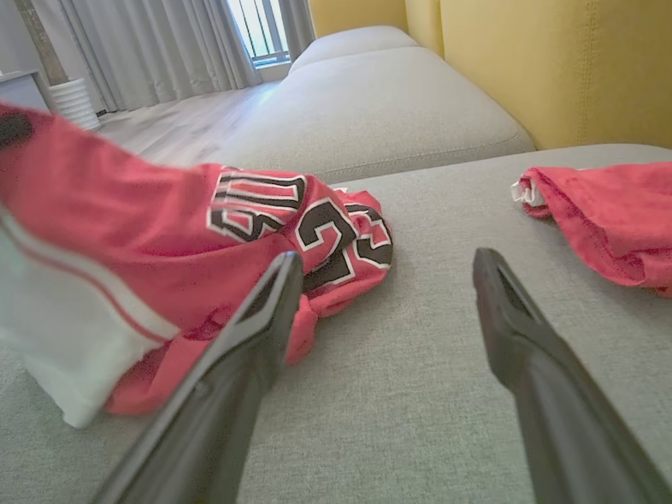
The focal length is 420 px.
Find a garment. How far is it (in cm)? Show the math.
Location: (117, 248)
Opposite edges: (117, 411), (178, 169)
Size in pixels = √((178 - 117)² + (411 - 169)²) = 250 px
True size ≈ 13.2 cm
Distance = focal length · true size / size in pixels = 420 · 13.2 / 250 = 22.2 cm
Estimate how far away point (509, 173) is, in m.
0.427
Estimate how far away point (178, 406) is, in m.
0.066
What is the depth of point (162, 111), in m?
3.274
